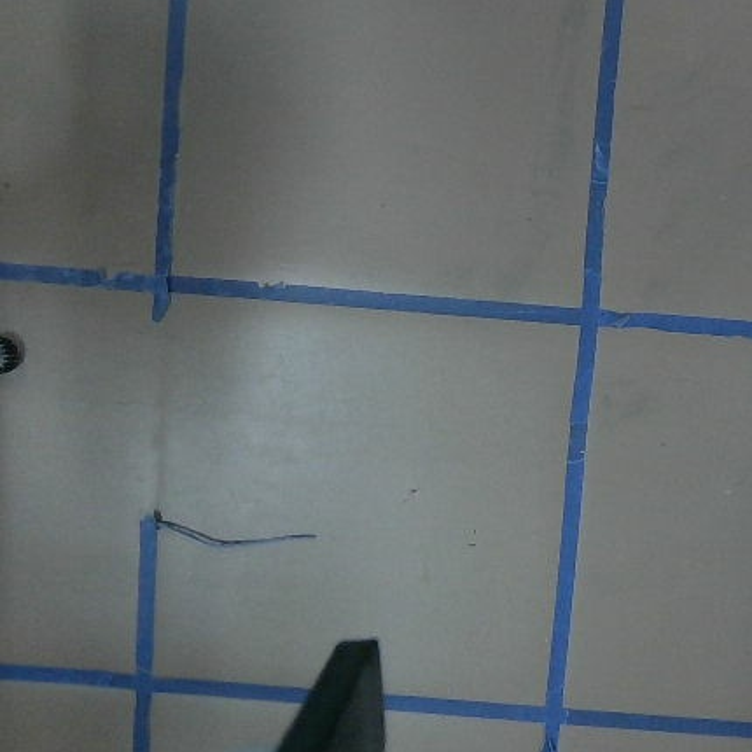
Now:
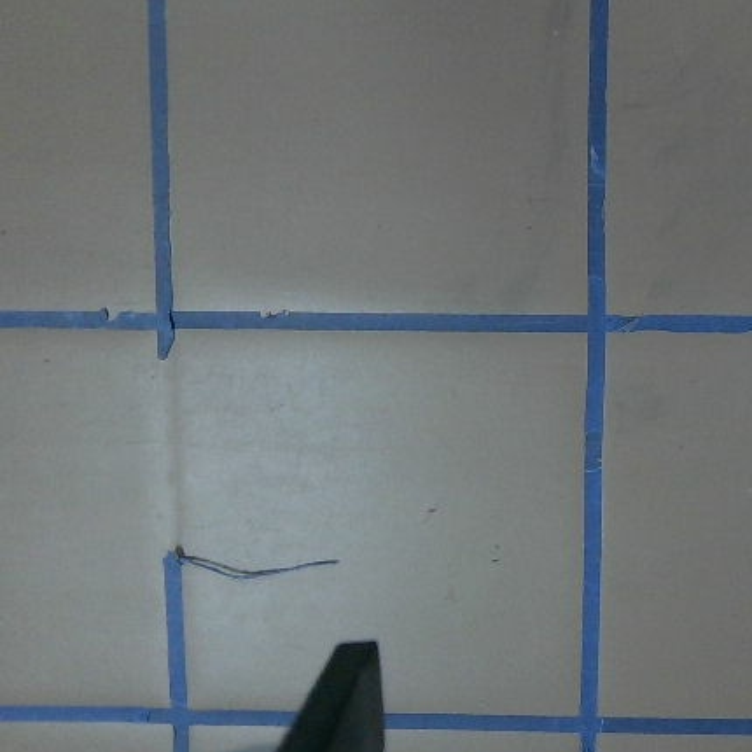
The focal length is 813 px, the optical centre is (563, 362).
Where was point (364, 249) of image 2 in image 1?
[366, 227]
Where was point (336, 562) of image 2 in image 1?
[313, 536]
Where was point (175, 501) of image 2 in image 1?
[157, 464]
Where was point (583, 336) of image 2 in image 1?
[575, 329]
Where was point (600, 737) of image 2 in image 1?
[563, 728]
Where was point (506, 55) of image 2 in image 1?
[519, 48]
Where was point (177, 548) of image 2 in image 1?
[155, 512]
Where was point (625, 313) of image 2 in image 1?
[617, 309]
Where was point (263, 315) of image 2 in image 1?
[260, 286]
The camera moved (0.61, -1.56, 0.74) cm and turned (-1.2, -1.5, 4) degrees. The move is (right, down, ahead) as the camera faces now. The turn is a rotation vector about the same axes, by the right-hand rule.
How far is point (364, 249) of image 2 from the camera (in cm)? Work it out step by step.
Match in image 1: (366, 227)
Lens distortion: small
Without the rotation = (366, 227) rotated by (1.2, 1.5, -4) degrees = (378, 224)
Shift in y = 224 − 249 = -25 px
Pixels from centre = 224 − 362 = -138 px
Depth = (focal length × move down − pixels from centre × move ahead) ÷ shift = (813 × (-1.56) − (-138) × 0.74) ÷ (-25) = (-1268.28 − (-102.12)) ÷ (-25) = -1166.16 ÷ (-25) = 46.6 cm
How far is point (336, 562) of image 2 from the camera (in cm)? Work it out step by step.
Match in image 1: (313, 536)
Lens distortion: small
Without the rotation = (313, 536) rotated by (1.2, 1.5, -4) degrees = (349, 533)
Shift in y = 533 − 562 = -29 px
Pixels from centre = 533 − 362 = 171 px
Depth = (focal length × move down − pixels from centre × move ahead) ÷ shift = (813 × (-1.56) − 171 × 0.74) ÷ (-29) = (-1268.28 − 126.54) ÷ (-29) = -1394.82 ÷ (-29) = 48.1 cm
